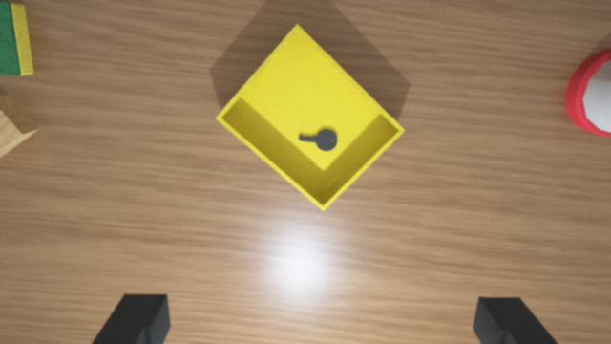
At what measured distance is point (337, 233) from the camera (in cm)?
47.0

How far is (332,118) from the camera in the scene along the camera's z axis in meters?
0.425

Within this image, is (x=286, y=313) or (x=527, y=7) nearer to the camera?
(x=527, y=7)

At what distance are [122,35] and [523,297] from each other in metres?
0.554

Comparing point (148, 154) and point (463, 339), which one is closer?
point (148, 154)

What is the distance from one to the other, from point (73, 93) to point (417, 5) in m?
0.362

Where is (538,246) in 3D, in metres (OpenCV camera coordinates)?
(0.282, 0.089, 0.481)

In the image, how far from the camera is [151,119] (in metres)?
0.424

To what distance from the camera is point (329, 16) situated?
39.7 cm

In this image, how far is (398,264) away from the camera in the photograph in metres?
0.484

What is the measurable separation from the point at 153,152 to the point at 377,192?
253 mm

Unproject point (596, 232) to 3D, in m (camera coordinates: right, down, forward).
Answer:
(0.348, 0.073, 0.477)

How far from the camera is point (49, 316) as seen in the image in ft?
1.626

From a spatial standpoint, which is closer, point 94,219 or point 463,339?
point 94,219

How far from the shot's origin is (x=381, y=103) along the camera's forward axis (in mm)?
424

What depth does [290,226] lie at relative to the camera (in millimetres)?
466

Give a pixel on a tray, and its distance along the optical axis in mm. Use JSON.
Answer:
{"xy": [308, 110], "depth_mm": 422}

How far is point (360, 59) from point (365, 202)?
6.22 inches

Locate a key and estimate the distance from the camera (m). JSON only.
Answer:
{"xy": [322, 139], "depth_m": 0.428}
